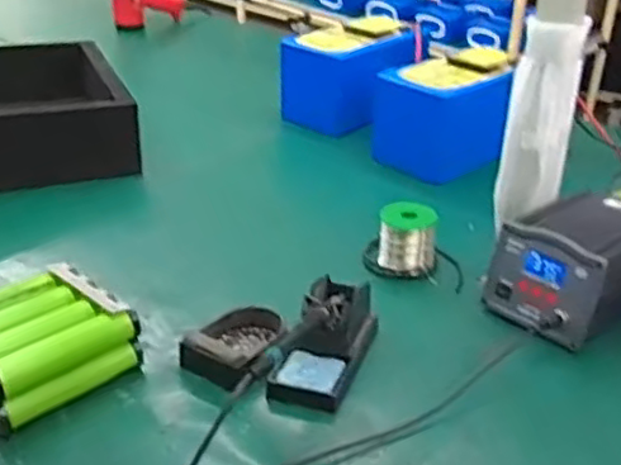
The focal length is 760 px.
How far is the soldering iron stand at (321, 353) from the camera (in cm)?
76.6
